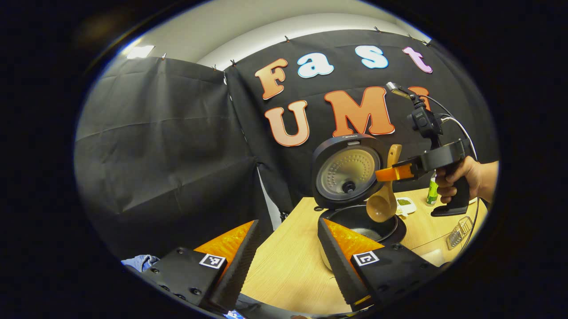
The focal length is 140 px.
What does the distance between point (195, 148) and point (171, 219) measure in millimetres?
461

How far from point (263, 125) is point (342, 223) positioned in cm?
92.8

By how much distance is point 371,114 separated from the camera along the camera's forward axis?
62.5cm

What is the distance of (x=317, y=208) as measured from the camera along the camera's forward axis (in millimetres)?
745

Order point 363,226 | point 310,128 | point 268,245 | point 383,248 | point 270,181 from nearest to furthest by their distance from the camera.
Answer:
point 383,248 → point 363,226 → point 268,245 → point 310,128 → point 270,181

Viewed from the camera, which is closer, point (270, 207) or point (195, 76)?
point (195, 76)

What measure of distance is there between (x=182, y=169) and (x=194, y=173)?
78 mm

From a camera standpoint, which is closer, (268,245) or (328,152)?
(328,152)

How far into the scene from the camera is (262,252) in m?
0.445

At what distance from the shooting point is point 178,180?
558mm

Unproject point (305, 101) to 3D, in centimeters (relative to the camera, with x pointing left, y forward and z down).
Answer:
(-14.1, 79.8, -42.4)

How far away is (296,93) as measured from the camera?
81.4 centimetres

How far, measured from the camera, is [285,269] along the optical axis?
13.38 inches

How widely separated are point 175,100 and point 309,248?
1.089m

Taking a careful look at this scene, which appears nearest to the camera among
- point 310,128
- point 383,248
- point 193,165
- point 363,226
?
point 383,248

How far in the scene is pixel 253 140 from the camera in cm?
109.7

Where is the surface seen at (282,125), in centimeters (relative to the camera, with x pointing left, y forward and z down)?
(0.5, 94.0, -28.3)

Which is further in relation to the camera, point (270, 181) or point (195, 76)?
point (270, 181)

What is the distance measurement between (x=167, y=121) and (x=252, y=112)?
25.57 inches

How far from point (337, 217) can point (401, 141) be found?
60.6cm

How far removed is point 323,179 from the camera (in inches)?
15.39

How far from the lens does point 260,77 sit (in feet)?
2.938

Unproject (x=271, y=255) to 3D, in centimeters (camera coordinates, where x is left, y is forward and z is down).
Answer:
(4.3, 42.6, 40.4)
